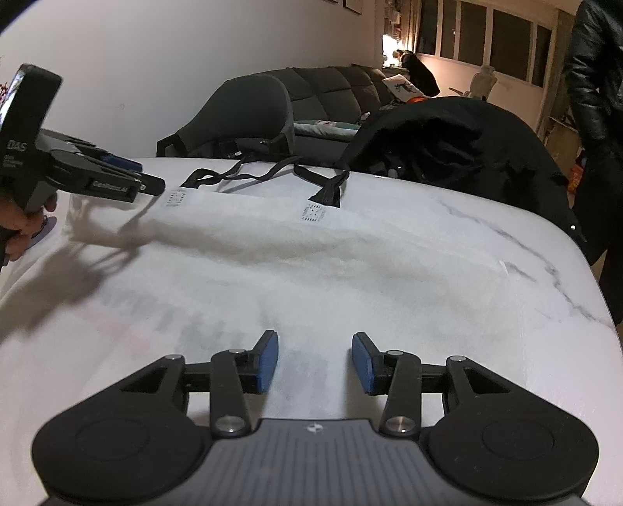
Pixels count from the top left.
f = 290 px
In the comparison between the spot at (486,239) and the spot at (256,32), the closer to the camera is the spot at (486,239).
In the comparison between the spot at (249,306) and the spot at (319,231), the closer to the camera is the spot at (249,306).
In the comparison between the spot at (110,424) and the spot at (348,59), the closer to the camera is the spot at (110,424).
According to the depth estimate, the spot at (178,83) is 917mm from the camera.
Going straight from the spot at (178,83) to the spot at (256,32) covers 623mm.
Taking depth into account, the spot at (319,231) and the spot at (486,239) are 171mm apart.
